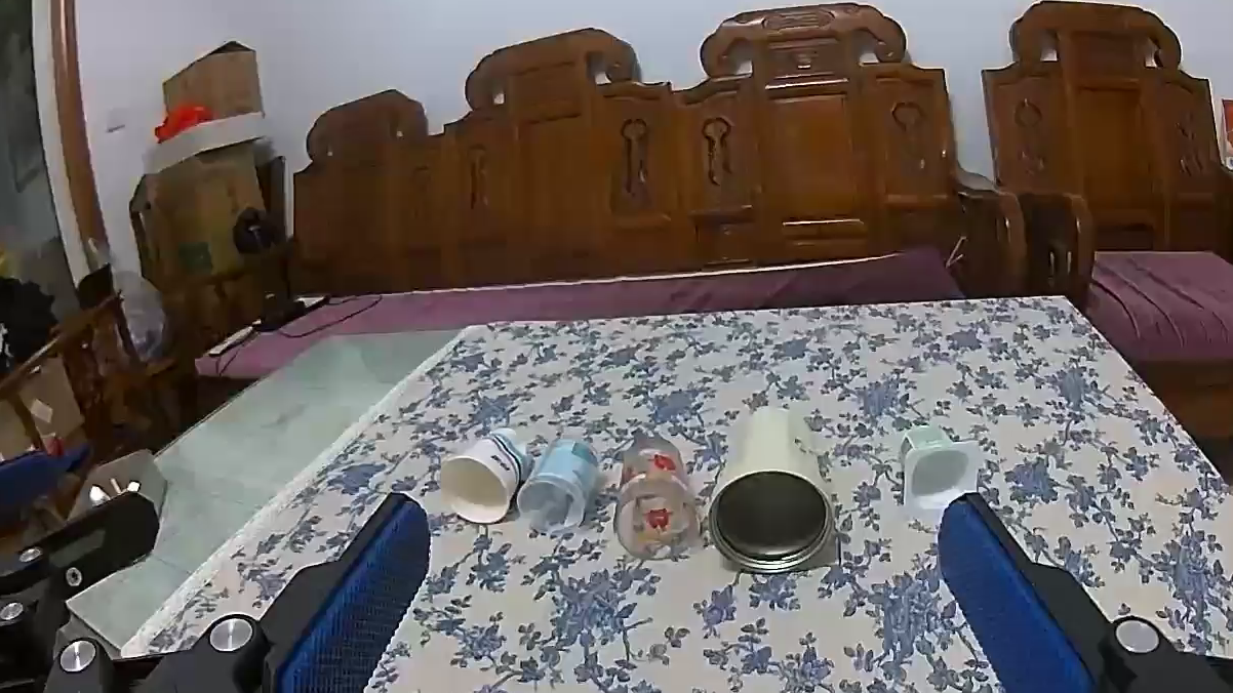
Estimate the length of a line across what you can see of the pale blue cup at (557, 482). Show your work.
Real size ≈ 6.0 cm
Edges: (532, 468), (593, 504)
Size in pixels = √((593 - 532)² + (504 - 468)²) = 71 px
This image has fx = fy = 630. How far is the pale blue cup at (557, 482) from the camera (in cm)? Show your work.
Depth = focal length · real size / size in pixels = 630 · 6.0 / 71 = 53.2 cm
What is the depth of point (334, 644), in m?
0.075
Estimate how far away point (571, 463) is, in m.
0.537
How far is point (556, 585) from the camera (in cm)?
45.9
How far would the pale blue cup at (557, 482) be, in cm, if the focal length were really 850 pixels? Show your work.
Depth = focal length · real size / size in pixels = 850 · 6.0 / 71 = 71.8 cm
